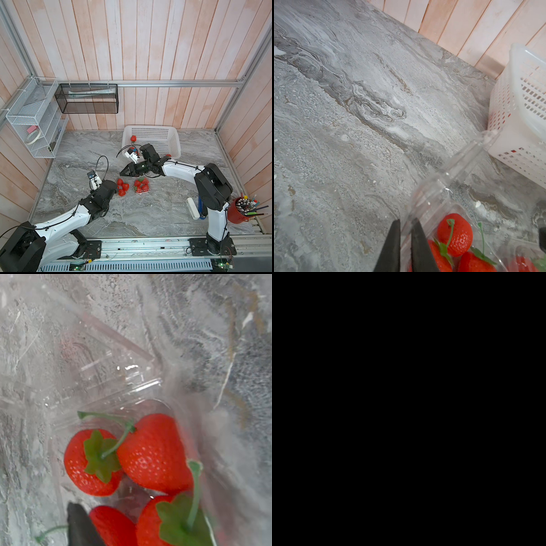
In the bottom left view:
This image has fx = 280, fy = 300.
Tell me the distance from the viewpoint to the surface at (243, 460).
0.176 m
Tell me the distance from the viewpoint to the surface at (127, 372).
0.210 m
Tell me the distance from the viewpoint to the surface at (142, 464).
0.171 m
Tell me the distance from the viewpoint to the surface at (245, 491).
0.176 m
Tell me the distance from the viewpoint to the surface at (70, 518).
0.094 m
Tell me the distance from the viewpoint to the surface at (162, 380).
0.197 m
